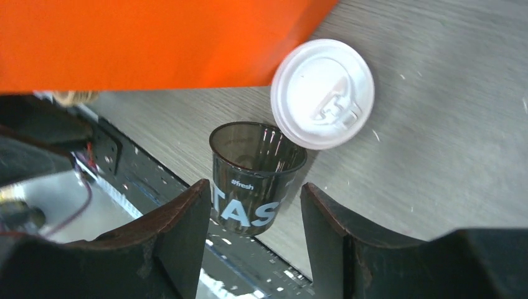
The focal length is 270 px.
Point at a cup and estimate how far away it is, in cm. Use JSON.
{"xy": [259, 160], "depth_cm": 26.4}
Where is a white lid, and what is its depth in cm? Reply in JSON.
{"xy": [323, 82], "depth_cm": 24.1}
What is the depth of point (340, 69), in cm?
23.0
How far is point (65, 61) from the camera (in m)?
0.10
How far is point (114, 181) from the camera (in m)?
0.46
